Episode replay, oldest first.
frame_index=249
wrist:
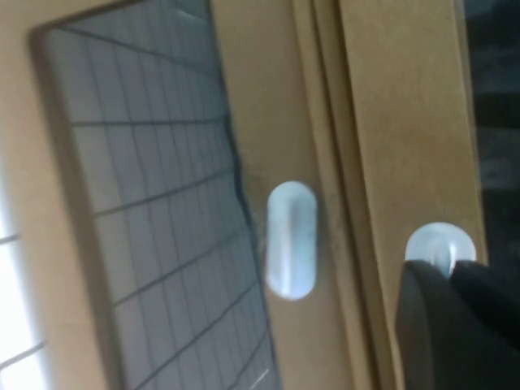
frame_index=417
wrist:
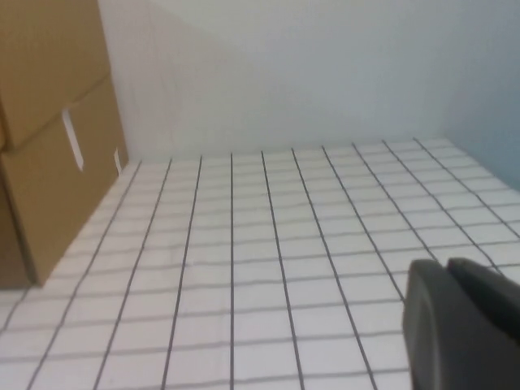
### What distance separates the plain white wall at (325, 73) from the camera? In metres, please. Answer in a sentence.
In camera coordinates, the plain white wall at (325, 73) has a depth of 0.735 metres.

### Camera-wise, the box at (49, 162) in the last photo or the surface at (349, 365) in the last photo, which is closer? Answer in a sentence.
The nearer to the camera, of the box at (49, 162) in the last photo and the surface at (349, 365) in the last photo, is the surface at (349, 365) in the last photo.

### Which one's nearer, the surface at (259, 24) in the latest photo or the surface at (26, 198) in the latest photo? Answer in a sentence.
The surface at (259, 24) in the latest photo and the surface at (26, 198) in the latest photo differ in depth, and the closer of them is the surface at (26, 198) in the latest photo.

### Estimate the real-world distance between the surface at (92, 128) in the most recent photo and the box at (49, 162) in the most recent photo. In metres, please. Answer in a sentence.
The Euclidean distance from the surface at (92, 128) in the most recent photo to the box at (49, 162) in the most recent photo measures 0.141 metres.

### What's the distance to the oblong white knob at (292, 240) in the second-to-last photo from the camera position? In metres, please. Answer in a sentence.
The camera is separated from the oblong white knob at (292, 240) in the second-to-last photo by 0.162 metres.

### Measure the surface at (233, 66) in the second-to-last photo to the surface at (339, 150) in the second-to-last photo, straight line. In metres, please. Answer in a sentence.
The segment joining the surface at (233, 66) in the second-to-last photo and the surface at (339, 150) in the second-to-last photo has a length of 0.045 metres.

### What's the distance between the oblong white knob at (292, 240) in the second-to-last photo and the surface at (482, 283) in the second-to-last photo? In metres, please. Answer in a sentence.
The Euclidean distance from the oblong white knob at (292, 240) in the second-to-last photo to the surface at (482, 283) in the second-to-last photo measures 0.073 metres.

